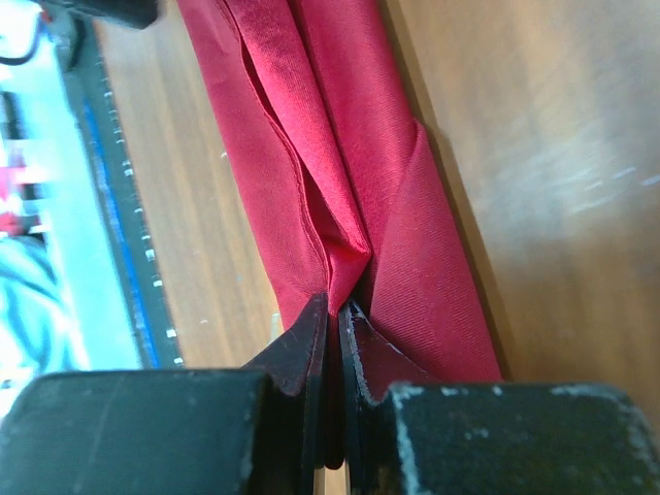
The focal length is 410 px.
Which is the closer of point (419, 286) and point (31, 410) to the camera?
point (31, 410)

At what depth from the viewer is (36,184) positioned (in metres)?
0.707

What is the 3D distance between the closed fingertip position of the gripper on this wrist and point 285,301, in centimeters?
2.2

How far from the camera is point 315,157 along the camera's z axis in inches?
5.15

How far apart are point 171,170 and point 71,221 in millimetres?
369

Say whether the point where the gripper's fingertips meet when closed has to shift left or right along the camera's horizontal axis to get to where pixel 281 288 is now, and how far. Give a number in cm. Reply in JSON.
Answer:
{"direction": "left", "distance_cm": 2.1}

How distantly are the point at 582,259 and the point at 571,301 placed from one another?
0.011m

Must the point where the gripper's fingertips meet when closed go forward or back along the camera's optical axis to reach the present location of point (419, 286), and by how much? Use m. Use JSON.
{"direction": "back", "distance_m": 0.036}

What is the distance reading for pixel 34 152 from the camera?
0.649m

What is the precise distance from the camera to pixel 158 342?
358 mm

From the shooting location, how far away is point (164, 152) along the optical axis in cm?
26.5

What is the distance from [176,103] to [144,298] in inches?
7.67

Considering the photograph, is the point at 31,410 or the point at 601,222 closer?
the point at 31,410

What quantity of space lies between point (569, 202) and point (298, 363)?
0.230ft

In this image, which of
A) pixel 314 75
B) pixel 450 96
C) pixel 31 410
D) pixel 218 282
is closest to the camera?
pixel 31 410

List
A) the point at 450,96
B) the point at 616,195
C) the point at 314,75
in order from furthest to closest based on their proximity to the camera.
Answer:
the point at 314,75 → the point at 450,96 → the point at 616,195

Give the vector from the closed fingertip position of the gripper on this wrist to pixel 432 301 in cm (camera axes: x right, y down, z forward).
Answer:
(2.7, -0.5, -3.7)

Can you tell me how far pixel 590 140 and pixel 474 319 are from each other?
2.01 inches

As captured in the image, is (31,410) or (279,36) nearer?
(31,410)

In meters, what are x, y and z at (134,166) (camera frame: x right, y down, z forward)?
(-0.159, -0.068, 0.314)

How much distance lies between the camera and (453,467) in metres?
0.029

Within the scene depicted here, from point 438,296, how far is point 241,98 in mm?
105

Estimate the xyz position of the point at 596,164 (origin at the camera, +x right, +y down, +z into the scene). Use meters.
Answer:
(0.055, -0.019, 0.086)

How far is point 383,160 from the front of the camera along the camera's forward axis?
0.392 ft

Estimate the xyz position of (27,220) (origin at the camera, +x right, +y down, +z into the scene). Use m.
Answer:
(-0.698, -0.076, 0.899)

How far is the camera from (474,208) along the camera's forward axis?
0.109 metres

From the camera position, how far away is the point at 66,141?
46.0 cm
